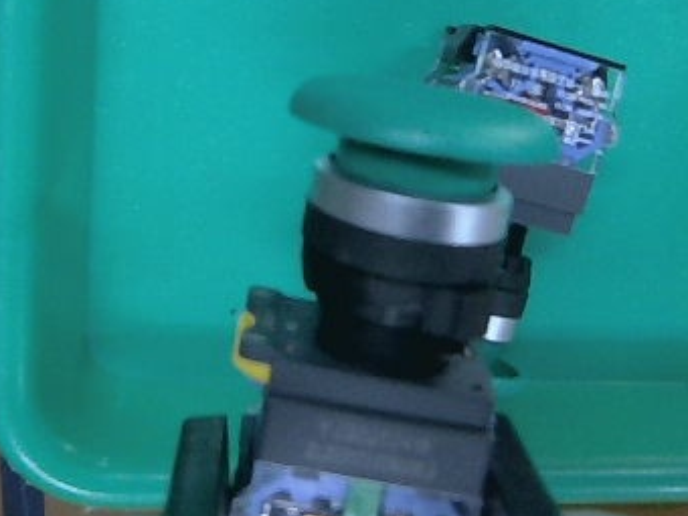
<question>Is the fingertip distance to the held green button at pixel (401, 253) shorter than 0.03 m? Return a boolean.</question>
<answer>false</answer>
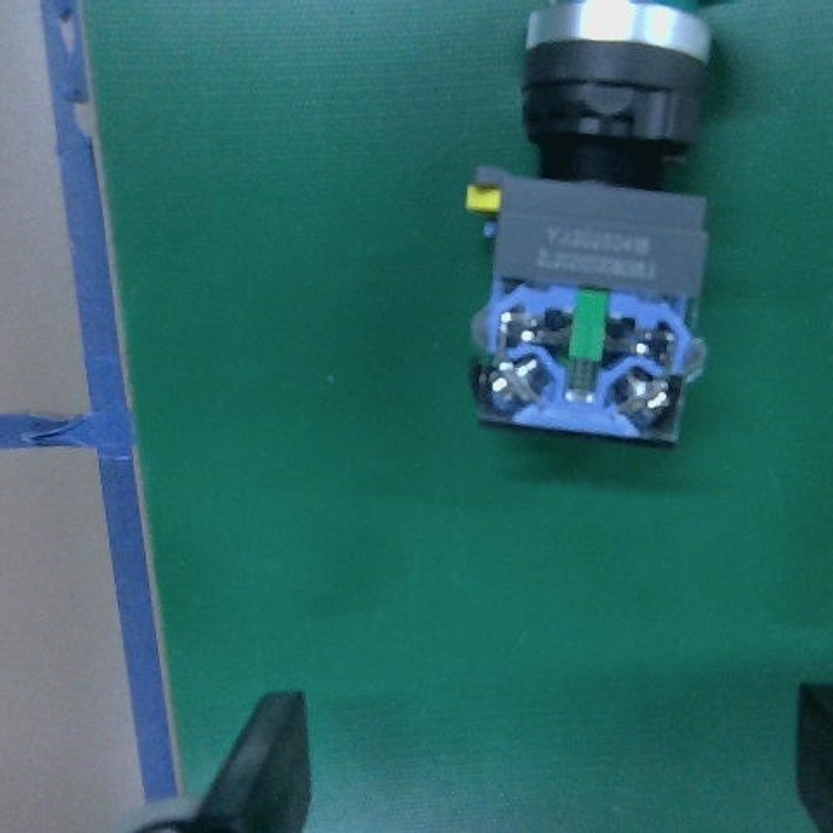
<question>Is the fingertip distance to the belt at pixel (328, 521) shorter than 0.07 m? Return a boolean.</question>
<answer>true</answer>
